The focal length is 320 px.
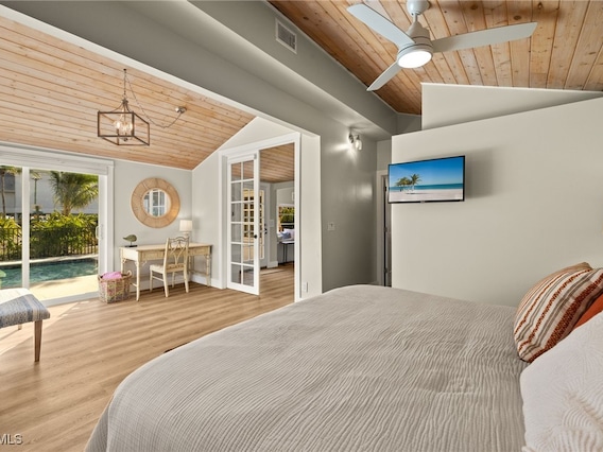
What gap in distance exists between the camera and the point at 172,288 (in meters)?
5.30

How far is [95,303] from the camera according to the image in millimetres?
4269

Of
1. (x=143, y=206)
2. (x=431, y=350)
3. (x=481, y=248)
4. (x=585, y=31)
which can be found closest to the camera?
(x=431, y=350)

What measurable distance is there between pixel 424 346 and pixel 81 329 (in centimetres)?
351

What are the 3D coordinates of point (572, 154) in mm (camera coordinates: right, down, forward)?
(2253, -597, 2758)

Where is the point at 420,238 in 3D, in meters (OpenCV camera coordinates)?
(1.29, 0.13, 3.53)

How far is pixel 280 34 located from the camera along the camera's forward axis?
103 inches

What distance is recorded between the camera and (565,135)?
9.12 ft

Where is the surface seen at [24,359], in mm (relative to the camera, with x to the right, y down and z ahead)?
(-2287, 1100, 2548)

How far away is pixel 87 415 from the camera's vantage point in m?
1.86

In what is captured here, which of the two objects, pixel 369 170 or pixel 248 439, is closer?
pixel 248 439

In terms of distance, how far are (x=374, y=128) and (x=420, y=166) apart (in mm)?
1508

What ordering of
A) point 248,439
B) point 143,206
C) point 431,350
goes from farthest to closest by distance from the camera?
point 143,206 > point 431,350 > point 248,439

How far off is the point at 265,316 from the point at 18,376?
213cm

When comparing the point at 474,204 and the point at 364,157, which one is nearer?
the point at 474,204

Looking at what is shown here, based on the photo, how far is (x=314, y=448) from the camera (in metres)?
0.71

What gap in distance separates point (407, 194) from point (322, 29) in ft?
5.99

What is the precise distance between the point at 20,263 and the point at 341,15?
186 inches

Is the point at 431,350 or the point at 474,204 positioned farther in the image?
the point at 474,204

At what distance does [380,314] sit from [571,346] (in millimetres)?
877

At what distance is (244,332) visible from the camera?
1364 millimetres

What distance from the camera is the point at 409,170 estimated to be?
11.5ft

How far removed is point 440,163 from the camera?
10.8ft
